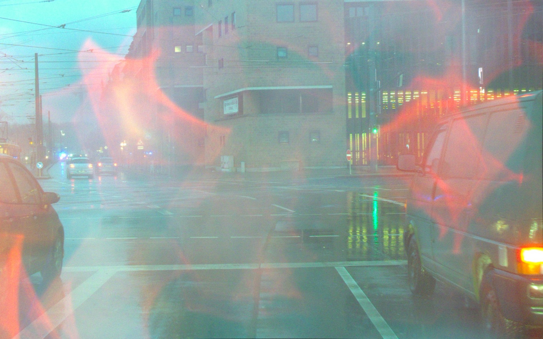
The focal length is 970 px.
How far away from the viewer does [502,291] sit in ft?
20.1

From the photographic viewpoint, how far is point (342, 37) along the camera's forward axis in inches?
2948

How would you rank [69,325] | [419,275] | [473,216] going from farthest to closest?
[69,325], [473,216], [419,275]

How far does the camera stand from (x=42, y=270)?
8.45 meters

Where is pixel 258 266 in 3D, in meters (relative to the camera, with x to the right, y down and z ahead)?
(-0.14, 1.31, 12.65)

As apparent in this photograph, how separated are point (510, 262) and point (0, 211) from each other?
4527 millimetres

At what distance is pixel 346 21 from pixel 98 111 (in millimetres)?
57062

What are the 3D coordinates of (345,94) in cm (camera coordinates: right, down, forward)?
(589, -551, 7506)

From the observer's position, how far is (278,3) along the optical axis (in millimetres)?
75139

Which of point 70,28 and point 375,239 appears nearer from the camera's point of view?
point 375,239

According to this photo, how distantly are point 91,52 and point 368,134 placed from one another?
56.7 metres

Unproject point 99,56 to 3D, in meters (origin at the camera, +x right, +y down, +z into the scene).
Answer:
(-3.40, -2.18, 19.40)

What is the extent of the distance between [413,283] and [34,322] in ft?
12.5

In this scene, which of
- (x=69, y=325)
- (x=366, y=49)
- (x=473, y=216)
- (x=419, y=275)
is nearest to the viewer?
(x=419, y=275)

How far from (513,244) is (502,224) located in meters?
0.15

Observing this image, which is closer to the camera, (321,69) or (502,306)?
(502,306)

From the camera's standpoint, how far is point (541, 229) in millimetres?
6100

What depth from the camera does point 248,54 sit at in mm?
75985

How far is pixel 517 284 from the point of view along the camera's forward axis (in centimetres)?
617

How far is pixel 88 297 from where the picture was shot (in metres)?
9.85

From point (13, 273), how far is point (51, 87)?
10.8m

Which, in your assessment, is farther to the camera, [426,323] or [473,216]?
[473,216]

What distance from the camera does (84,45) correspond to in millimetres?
19367
